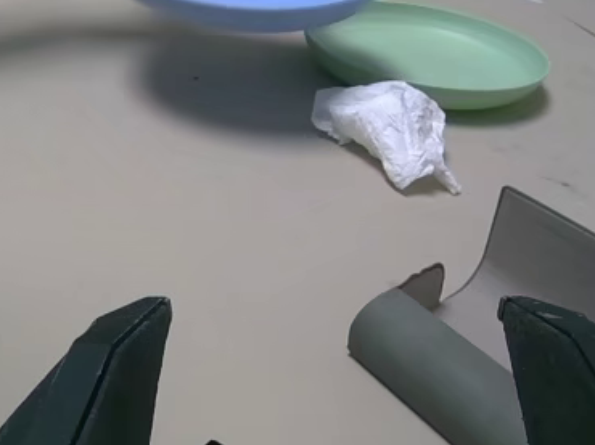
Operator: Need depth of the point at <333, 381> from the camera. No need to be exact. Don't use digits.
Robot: twenty-four centimetres
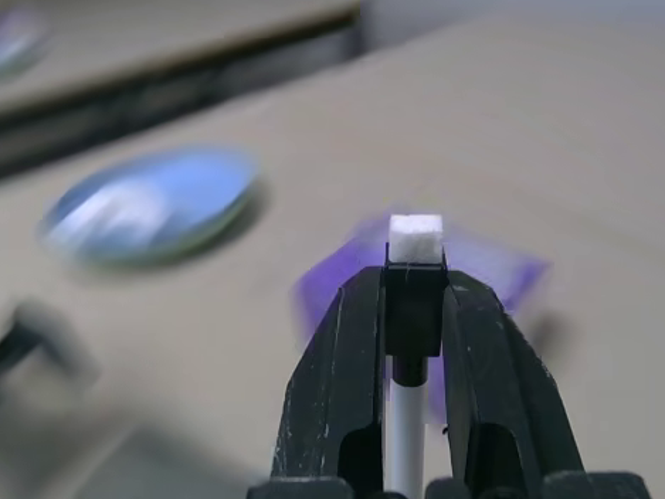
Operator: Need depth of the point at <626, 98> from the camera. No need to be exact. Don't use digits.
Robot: sixty-seven centimetres
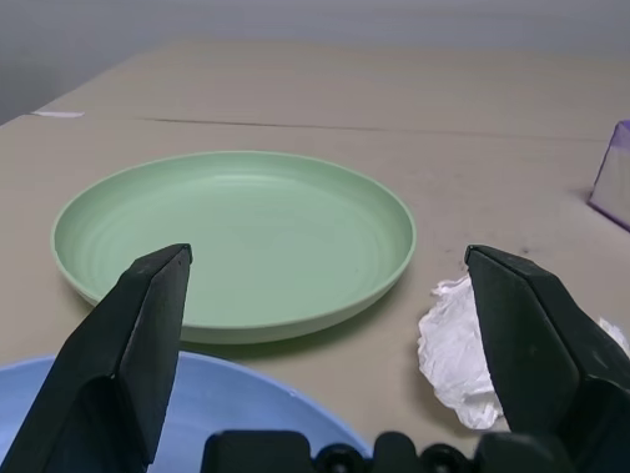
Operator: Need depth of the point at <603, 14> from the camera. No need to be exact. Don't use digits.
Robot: one hundred seven centimetres
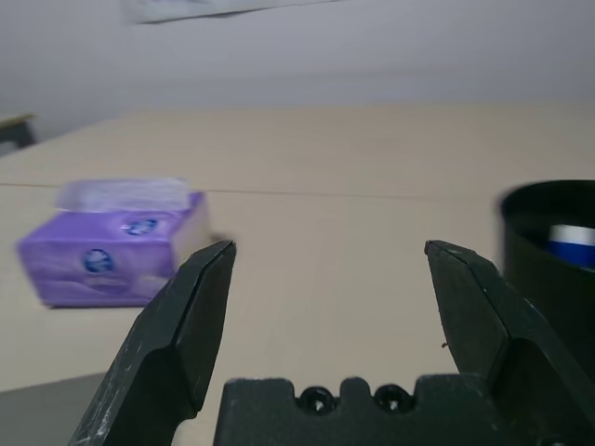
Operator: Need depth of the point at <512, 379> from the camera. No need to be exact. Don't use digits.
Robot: eight centimetres
